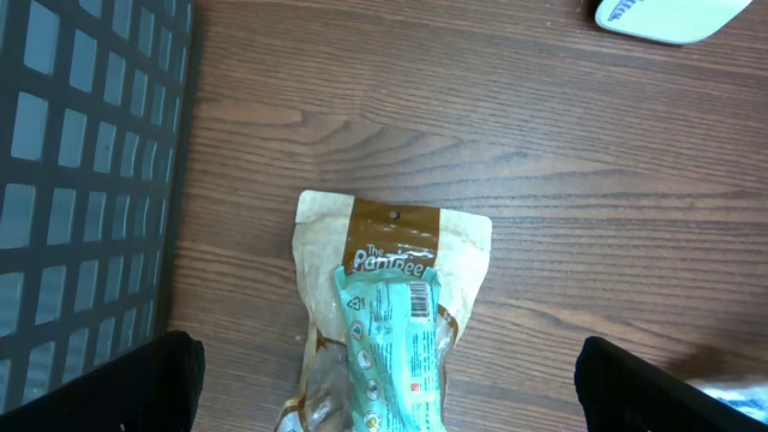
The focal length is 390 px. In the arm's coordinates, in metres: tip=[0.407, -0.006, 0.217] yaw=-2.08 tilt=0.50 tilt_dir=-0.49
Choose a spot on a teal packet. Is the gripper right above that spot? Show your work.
Teal packet: pixel (388, 298)
Going straight down, the gripper lands at: (385, 275)
Offset right in the image ≈ 0.002 m
Offset up in the image ≈ -0.015 m
Image right, in the arm's axes = (cos(yaw), sin(yaw)) = (cos(-2.08), sin(-2.08)) = (-0.487, -0.873)
Image up, in the arm's axes = (-sin(yaw), cos(yaw)) = (0.873, -0.487)
Move = offset right · image right + offset up · image up = 0.002 · (-0.487, -0.873) + (-0.015) · (0.873, -0.487) = (-0.014, 0.006) m
New position = tip + move = (0.407, -0.006) + (-0.014, 0.006) = (0.393, 0.000) m
Length of the move = √((-0.014)² + 0.006²) = 0.015 m
Lined up (within 0.02 m)? 0.015 < 0.02, so yes
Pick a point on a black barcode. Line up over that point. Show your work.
Black barcode: pixel (420, 287)
Going straight down, the gripper lands at: (385, 275)
Offset right in the image ≈ 0.024 m
Offset up in the image ≈ -0.008 m
Image right, in the arm's axes = (cos(yaw), sin(yaw)) = (cos(-2.08), sin(-2.08)) = (-0.487, -0.873)
Image up, in the arm's axes = (-sin(yaw), cos(yaw)) = (0.873, -0.487)
Move = offset right · image right + offset up · image up = 0.024 · (-0.487, -0.873) + (-0.008) · (0.873, -0.487) = (-0.019, -0.017) m
New position = tip + move = (0.407, -0.006) + (-0.019, -0.017) = (0.388, -0.023) m
Length of the move = √((-0.019)² + (-0.017)²) = 0.025 m
Lined up before the move (within 0.02 m)? 0.025 ≥ 0.02, so no
